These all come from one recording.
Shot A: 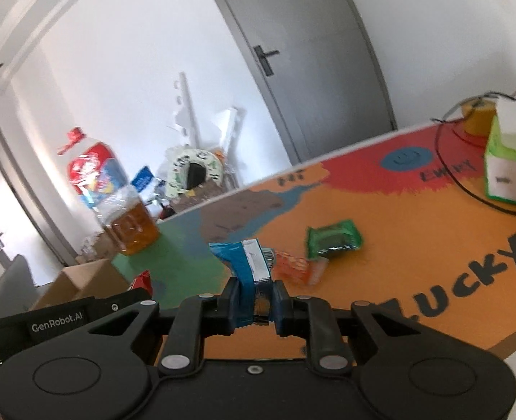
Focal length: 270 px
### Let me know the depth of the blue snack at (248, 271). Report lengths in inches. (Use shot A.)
4.9 in.

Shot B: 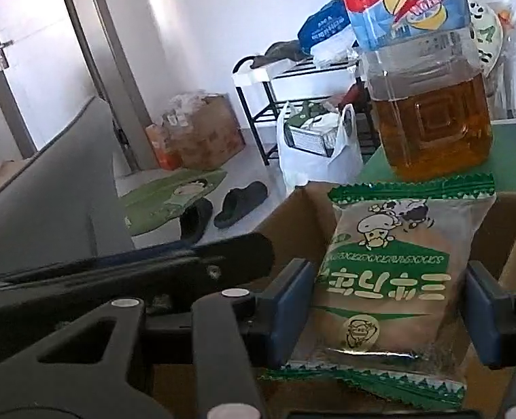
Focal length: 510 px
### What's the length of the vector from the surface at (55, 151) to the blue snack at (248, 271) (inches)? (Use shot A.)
110.3 in.

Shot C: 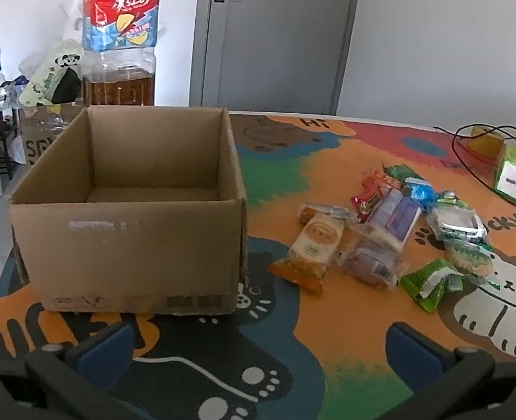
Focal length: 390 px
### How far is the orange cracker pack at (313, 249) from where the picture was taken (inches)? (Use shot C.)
13.5 in.

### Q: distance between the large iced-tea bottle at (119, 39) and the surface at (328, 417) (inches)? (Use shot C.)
20.6 in.

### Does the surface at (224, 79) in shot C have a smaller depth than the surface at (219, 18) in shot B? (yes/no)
Yes.

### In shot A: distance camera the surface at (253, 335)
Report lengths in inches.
9.7 in.

